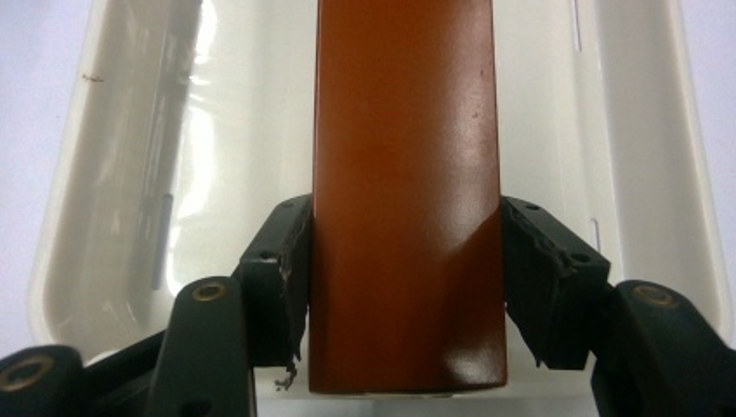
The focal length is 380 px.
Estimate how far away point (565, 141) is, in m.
0.17
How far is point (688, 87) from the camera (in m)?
0.14
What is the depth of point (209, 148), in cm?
14.6
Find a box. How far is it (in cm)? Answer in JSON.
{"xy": [405, 174], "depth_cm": 8.3}
